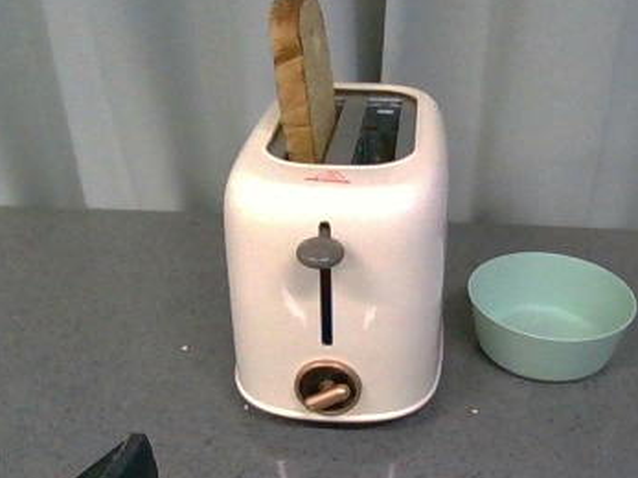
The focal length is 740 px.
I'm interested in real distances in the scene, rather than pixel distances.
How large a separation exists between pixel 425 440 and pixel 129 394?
20.3 cm

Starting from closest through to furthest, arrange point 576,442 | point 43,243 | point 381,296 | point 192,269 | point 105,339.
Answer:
point 381,296, point 576,442, point 105,339, point 192,269, point 43,243

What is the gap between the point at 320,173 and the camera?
1.345ft

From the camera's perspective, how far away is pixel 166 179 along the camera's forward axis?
76.2cm

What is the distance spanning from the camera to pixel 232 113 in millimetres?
718

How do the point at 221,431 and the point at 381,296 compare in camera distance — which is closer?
the point at 381,296

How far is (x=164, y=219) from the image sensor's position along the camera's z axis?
76.1 cm

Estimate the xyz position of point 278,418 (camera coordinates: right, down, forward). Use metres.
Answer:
(-0.026, 0.117, 0.472)

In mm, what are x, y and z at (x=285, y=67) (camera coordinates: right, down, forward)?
(-18, -99, 443)

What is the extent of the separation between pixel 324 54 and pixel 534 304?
248 mm

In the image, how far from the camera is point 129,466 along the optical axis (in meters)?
0.091

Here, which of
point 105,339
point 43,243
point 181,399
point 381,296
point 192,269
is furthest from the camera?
point 43,243

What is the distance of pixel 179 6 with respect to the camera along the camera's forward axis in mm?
691

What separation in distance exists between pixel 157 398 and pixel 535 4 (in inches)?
17.53

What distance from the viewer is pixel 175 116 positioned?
0.736 m

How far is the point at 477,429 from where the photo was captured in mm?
455

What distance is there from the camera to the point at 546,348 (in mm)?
470

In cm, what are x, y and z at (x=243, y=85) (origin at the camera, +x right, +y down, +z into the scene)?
(-6.7, -13.8, 69.4)

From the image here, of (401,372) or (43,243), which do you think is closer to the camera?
(401,372)

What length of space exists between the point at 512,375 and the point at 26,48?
529 millimetres

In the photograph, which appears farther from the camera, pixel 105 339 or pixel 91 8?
pixel 91 8

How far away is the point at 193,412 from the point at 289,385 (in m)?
0.082

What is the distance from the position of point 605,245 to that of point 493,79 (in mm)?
191
